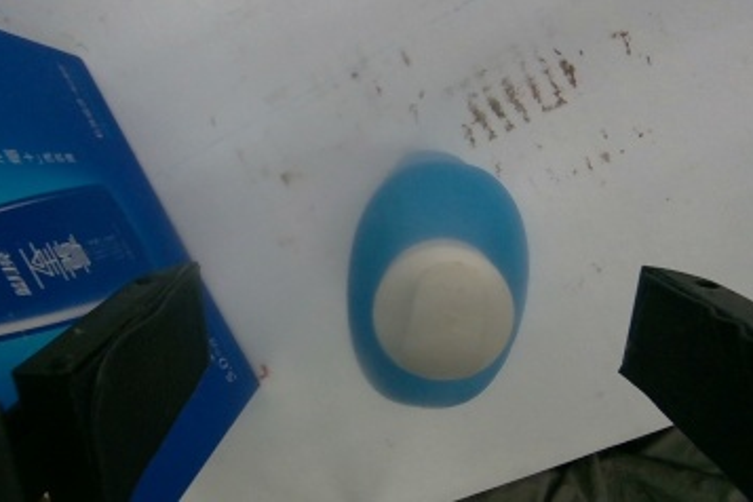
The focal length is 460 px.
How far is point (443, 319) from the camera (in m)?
0.097
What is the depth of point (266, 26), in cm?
27.3
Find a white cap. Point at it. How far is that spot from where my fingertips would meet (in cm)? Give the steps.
Where the fingertips would meet: at (408, 275), depth ~ 11.2 cm
White cap: at (443, 302), depth ~ 9.7 cm
Ahead = object depth - fingertip depth = 9.7 - 11.2 = -1.5 cm
Right of the fingertips ~ 0.6 cm
Down from the fingertips ~ 0.5 cm
Straight-line distance = sqrt(ahead**2 + right**2 + down**2) = sqrt((-1.5)**2 + 0.6**2 + 0.5**2) = 1.7 cm
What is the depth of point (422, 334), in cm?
9.9
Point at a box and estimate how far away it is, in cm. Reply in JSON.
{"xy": [45, 224], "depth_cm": 20.4}
